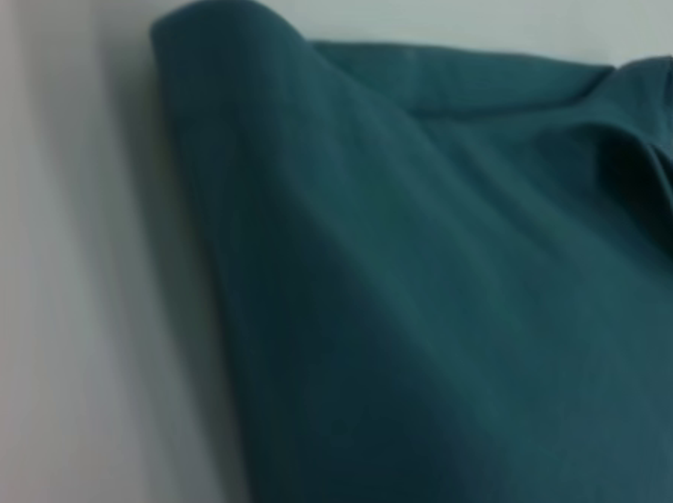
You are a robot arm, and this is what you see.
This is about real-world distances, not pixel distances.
Pixel (127,437) and pixel (61,330) sit about 2.4 cm from each other.
The distance from the camera to pixel (174,73) comes out to 19.9 cm.
The z-distance from the camera to pixel (127,437) is 17.2 cm.
